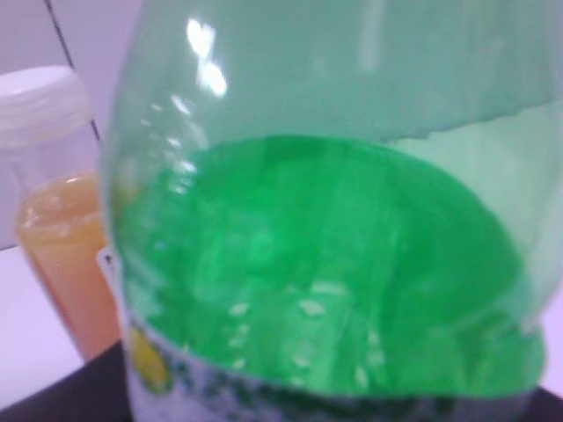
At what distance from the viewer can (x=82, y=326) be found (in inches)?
7.45

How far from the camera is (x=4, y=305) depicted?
0.974 ft

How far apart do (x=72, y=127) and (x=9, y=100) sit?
0.021 meters

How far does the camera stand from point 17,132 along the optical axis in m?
0.150

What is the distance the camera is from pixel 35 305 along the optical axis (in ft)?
0.972

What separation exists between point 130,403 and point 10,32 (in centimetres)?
35.1

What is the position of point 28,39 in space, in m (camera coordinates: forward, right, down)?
(0.330, -0.194, -0.121)

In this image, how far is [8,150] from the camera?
153mm

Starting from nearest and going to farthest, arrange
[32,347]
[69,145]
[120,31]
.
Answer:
1. [69,145]
2. [32,347]
3. [120,31]

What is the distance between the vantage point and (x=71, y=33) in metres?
0.339

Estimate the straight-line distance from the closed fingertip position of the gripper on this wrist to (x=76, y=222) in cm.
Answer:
9.7

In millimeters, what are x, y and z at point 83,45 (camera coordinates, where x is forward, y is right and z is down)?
(345, -159, -121)

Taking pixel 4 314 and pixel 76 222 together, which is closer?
pixel 76 222

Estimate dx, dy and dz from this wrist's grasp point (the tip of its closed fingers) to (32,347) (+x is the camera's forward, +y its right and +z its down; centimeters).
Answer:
(14.4, -15.4, 5.8)

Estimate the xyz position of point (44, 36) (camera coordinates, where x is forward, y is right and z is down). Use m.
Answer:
(0.333, -0.183, -0.124)

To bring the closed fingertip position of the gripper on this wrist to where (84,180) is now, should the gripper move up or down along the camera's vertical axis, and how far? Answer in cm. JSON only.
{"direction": "up", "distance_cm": 3.9}

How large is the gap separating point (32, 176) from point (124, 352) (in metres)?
0.110

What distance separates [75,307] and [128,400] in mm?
133

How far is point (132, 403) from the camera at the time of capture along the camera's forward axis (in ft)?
0.217

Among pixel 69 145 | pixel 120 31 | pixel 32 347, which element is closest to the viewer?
pixel 69 145

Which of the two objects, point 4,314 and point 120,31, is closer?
point 4,314

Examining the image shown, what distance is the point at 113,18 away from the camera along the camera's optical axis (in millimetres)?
343

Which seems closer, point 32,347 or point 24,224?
point 24,224

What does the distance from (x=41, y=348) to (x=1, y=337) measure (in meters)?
0.034

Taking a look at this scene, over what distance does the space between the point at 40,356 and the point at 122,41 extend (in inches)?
9.46

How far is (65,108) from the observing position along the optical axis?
0.512 feet
